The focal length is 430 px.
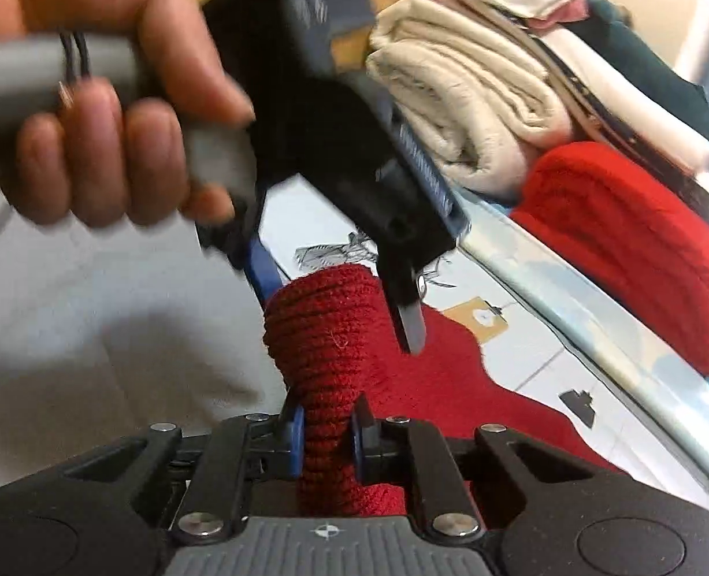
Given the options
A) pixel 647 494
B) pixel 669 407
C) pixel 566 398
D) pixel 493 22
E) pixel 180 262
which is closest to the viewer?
pixel 647 494

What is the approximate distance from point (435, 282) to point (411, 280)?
36.1 centimetres

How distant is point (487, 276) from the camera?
2.038ft

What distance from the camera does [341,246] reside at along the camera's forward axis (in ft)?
1.745

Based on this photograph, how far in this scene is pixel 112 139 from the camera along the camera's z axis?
0.304 feet

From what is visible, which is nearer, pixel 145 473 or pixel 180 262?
pixel 145 473

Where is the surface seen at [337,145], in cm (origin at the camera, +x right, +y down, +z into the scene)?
(-0.6, -5.3, 15.3)

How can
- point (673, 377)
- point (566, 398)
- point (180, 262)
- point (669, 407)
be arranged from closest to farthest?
point (180, 262) < point (566, 398) < point (669, 407) < point (673, 377)

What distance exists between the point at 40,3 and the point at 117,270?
32.1cm

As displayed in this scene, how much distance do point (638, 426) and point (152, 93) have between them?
61.3 cm

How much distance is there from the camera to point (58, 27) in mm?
81

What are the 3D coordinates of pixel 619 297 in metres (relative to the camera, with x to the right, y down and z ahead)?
(0.523, 0.015, 0.737)

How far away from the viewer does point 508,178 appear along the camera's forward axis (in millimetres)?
856

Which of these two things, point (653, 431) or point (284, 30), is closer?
point (284, 30)

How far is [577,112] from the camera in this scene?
0.809 meters

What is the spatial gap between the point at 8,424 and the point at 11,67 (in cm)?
24.1

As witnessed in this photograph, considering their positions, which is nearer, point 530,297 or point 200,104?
point 200,104

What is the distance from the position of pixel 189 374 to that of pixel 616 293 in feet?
2.553

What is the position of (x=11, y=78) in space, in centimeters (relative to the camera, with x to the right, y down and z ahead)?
(-8.3, -5.3, 7.1)

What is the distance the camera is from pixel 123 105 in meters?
0.098

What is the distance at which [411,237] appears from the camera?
17.9cm

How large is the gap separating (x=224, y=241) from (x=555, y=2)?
3.342 feet

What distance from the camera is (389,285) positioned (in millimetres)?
193
